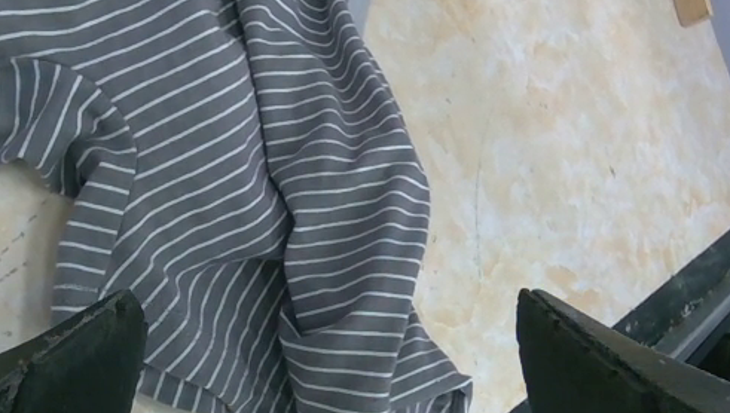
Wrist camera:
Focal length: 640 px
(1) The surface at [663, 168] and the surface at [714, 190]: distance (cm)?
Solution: 8.7 centimeters
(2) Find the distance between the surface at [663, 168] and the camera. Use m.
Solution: 0.491 meters
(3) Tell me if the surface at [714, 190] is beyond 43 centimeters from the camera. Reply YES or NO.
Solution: YES
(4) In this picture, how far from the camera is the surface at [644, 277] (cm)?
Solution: 43.6 centimeters
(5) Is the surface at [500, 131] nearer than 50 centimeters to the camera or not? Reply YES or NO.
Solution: YES
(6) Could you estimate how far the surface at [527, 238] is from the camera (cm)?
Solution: 35.8 centimeters
